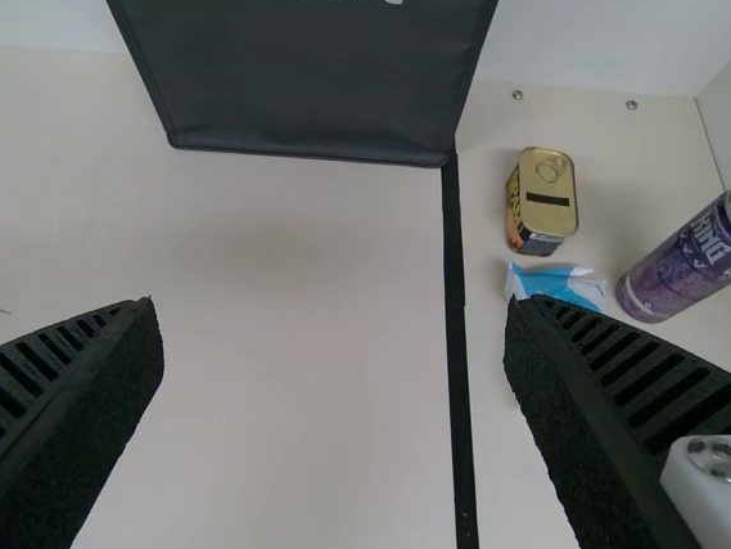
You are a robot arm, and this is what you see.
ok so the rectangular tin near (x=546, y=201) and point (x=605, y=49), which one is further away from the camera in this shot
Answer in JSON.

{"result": "point (x=605, y=49)"}

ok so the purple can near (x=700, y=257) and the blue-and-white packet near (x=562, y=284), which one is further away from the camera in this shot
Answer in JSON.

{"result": "blue-and-white packet"}

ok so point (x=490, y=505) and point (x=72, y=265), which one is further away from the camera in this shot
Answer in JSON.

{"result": "point (x=72, y=265)"}

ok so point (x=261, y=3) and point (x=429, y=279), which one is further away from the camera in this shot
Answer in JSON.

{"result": "point (x=429, y=279)"}

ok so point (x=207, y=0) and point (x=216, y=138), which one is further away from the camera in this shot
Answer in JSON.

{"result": "point (x=216, y=138)"}

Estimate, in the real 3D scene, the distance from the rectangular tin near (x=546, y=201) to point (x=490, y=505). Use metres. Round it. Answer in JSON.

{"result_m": 0.27}

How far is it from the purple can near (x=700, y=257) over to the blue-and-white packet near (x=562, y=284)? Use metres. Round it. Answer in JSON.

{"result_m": 0.10}

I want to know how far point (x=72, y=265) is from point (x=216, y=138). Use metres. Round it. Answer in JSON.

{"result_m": 0.18}

